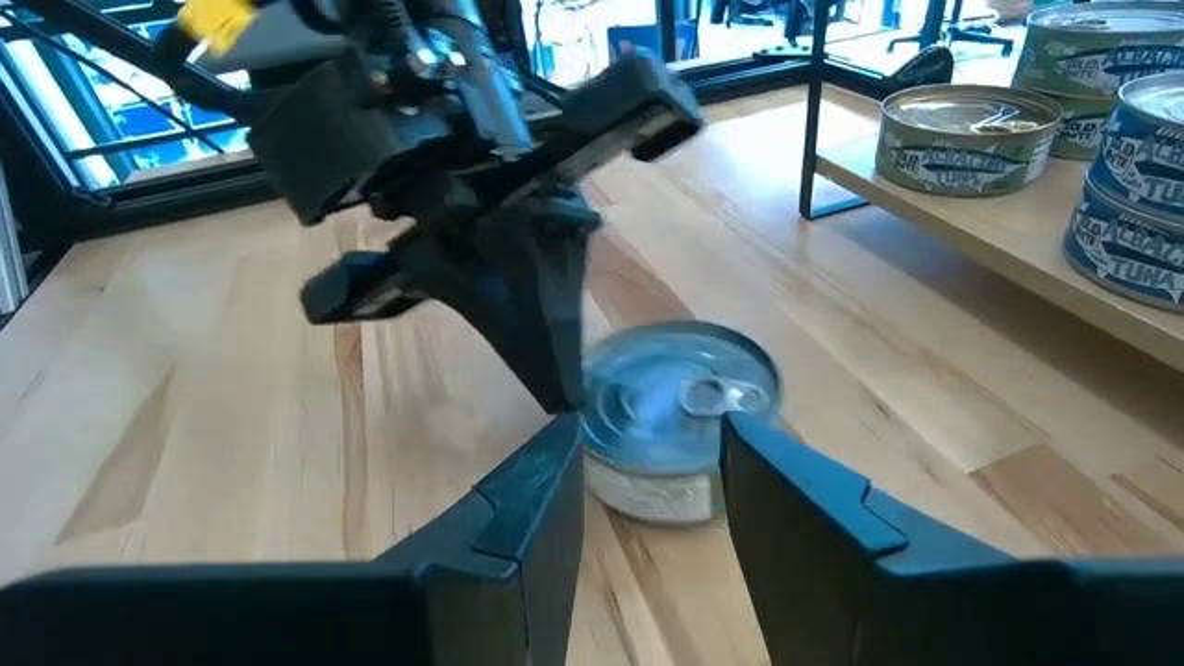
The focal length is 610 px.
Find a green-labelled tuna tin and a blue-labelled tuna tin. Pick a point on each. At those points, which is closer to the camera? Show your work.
Green-labelled tuna tin: pixel (968, 135), depth ≈ 29.4 cm
Blue-labelled tuna tin: pixel (1123, 248), depth ≈ 22.7 cm
Compare the depths: 22.7 < 29.4
Answer: blue-labelled tuna tin
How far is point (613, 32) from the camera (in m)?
2.72
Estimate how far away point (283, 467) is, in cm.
26.5
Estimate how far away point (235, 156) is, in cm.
56.8
